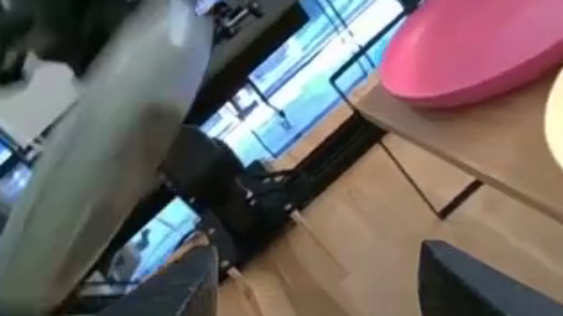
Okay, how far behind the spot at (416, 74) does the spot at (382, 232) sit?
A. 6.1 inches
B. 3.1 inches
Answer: A. 6.1 inches
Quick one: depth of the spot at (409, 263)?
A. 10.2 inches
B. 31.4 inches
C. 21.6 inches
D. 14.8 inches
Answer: C. 21.6 inches
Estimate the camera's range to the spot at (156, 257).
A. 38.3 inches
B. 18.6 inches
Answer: A. 38.3 inches
